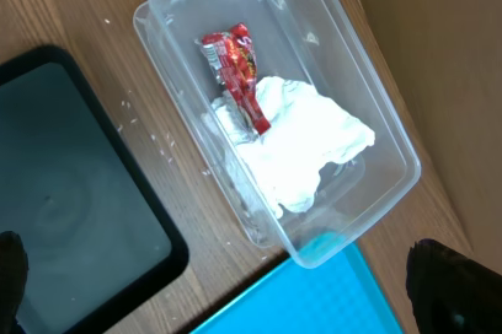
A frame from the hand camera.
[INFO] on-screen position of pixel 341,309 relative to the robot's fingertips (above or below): below
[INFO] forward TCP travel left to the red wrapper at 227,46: 38.7 centimetres
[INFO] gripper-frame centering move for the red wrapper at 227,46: 0.8 centimetres to the right; 6.4 centimetres down
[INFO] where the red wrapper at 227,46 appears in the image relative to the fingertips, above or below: above
